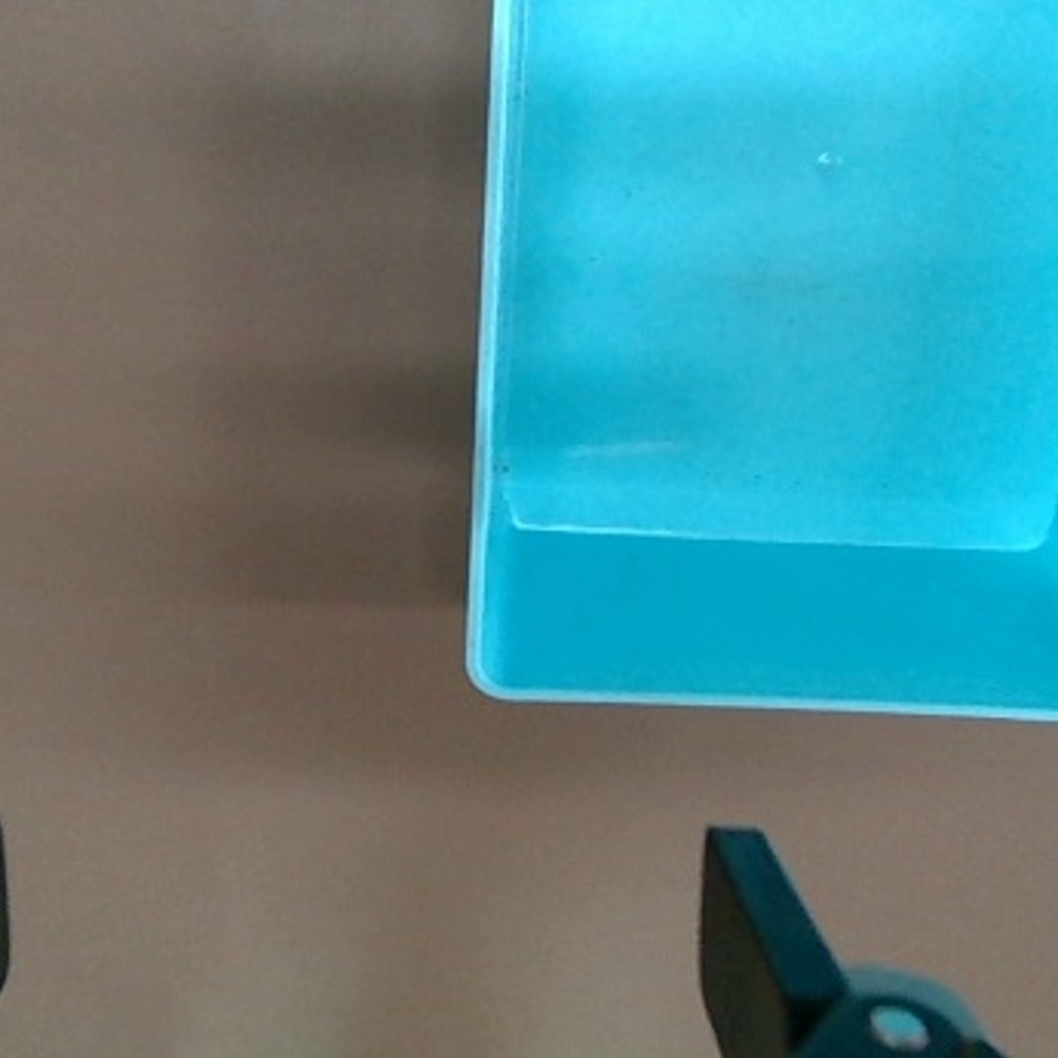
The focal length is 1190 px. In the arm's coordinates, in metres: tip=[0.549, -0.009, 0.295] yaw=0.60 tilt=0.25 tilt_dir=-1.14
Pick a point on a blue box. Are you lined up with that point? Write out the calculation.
Blue box: pixel (958, 35)
Where the gripper would land: (439, 301)
Error right in the picture ~ 0.176 m
Error up in the picture ~ 0.094 m
Picture right, in the arm's axes = (cos(yaw), sin(yaw)) = (cos(0.60), sin(0.60)) = (0.825, 0.565)
Picture up, in the arm's axes = (-sin(yaw), cos(yaw)) = (-0.565, 0.825)
Move = error right * picture right + error up * picture up = 0.176 * (0.825, 0.565) + 0.094 * (-0.565, 0.825) = (0.092, 0.177) m
Target = tip + move = (0.549, -0.009) + (0.092, 0.177) = (0.641, 0.168) m
Length of the move = sqrt(0.092**2 + 0.177**2) = 0.199 m
Lined up (within 0.02 m)? 0.199 >= 0.02, so no
